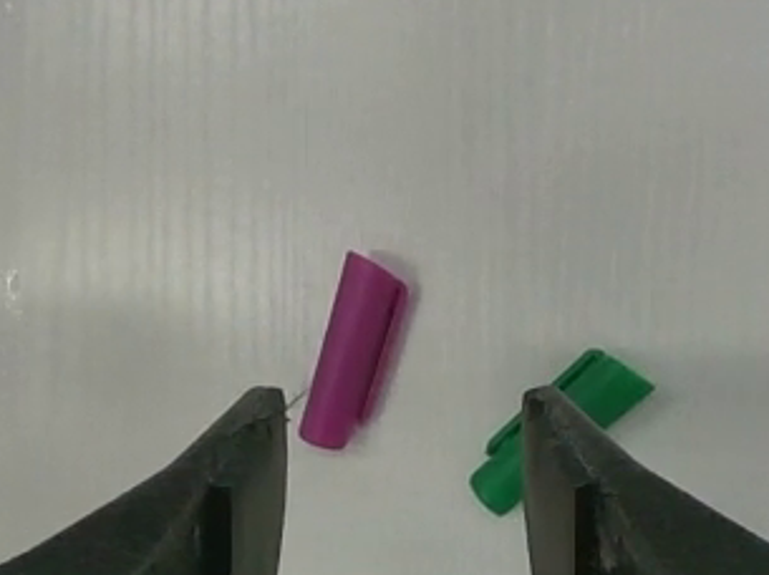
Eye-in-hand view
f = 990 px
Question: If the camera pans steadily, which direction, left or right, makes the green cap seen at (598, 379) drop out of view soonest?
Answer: left

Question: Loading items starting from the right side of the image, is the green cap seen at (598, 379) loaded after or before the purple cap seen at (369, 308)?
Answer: before

